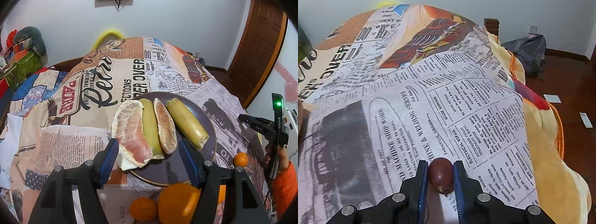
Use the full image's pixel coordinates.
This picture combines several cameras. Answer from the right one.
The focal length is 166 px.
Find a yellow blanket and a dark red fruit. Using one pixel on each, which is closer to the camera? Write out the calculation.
Yellow blanket: pixel (551, 163), depth ≈ 13.8 cm
Dark red fruit: pixel (441, 175), depth ≈ 11.2 cm
Compare the depths: 11.2 < 13.8
Closer: dark red fruit
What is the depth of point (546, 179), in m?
0.124
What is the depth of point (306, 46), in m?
1.132
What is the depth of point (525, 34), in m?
1.212
